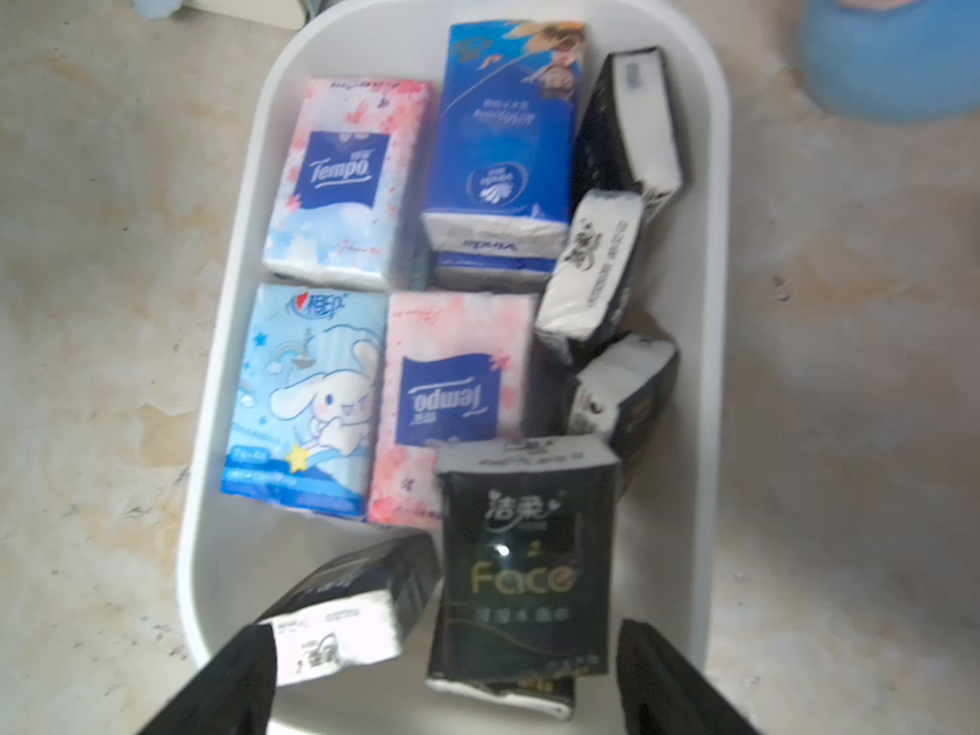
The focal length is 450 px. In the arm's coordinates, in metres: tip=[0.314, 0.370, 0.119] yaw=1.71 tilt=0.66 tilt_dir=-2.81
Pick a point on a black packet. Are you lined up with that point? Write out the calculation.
Black packet: pixel (524, 563)
Where the gripper would land if lowered vertically: (441, 621)
Error right in the picture ≈ 0.021 m
Error up in the picture ≈ 0.014 m
Picture right, in the arm's axes = (cos(yaw), sin(yaw)) = (cos(1.71), sin(1.71)) = (-0.139, 0.990)
Picture up, in the arm's axes = (-sin(yaw), cos(yaw)) = (-0.990, -0.139)
Move = error right × picture right + error up × picture up = 0.021 × (-0.139, 0.990) + 0.014 × (-0.990, -0.139) = (-0.017, 0.019) m
New position = tip + move = (0.314, 0.370) + (-0.017, 0.019) = (0.297, 0.389) m
Distance to move = √((-0.017)² + 0.019²) = 0.025 m
Lined up (within 0.02 m)? 0.025 ≥ 0.02, so no
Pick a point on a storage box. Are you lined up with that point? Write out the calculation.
Storage box: pixel (712, 278)
Where the gripper would land if lowered vertically: (441, 621)
Error right in the picture ≈ 0.078 m
Error up in the picture ≈ 0.089 m
Picture right, in the arm's axes = (cos(yaw), sin(yaw)) = (cos(1.71), sin(1.71)) = (-0.139, 0.990)
Picture up, in the arm's axes = (-sin(yaw), cos(yaw)) = (-0.990, -0.139)
Move = error right × picture right + error up × picture up = 0.078 × (-0.139, 0.990) + 0.089 × (-0.990, -0.139) = (-0.099, 0.065) m
New position = tip + move = (0.314, 0.370) + (-0.099, 0.065) = (0.215, 0.435) m
Distance to move = √((-0.099)² + 0.065²) = 0.118 m
Lined up (within 0.02 m)? 0.118 ≥ 0.02, so no
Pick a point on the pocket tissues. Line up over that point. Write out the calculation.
Pocket tissues: pixel (459, 391)
Where the gripper would land if lowered vertically: (441, 621)
Error right in the picture ≈ 0.003 m
Error up in the picture ≈ 0.060 m
Picture right, in the arm's axes = (cos(yaw), sin(yaw)) = (cos(1.71), sin(1.71)) = (-0.139, 0.990)
Picture up, in the arm's axes = (-sin(yaw), cos(yaw)) = (-0.990, -0.139)
Move = error right × picture right + error up × picture up = 0.003 × (-0.139, 0.990) + 0.060 × (-0.990, -0.139) = (-0.060, -0.005) m
New position = tip + move = (0.314, 0.370) + (-0.060, -0.005) = (0.254, 0.365) m
Distance to move = √((-0.060)² + (-0.005)²) = 0.060 m
Already lined up (within 0.02 m)? 0.060 ≥ 0.02, so no
